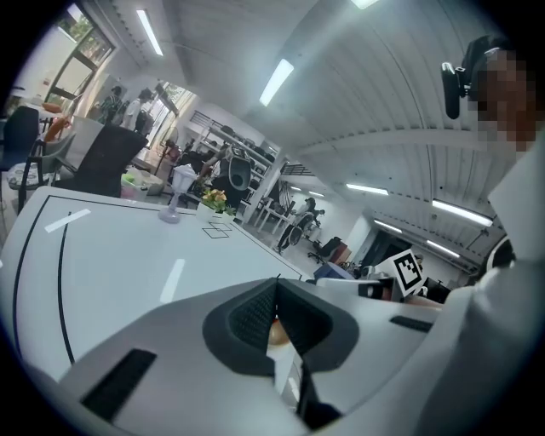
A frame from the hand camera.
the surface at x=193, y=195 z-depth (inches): 105.6
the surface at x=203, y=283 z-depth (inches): 9.3
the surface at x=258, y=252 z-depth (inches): 21.2
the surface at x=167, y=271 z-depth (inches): 8.0
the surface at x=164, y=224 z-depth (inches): 12.8
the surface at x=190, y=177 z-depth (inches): 13.4
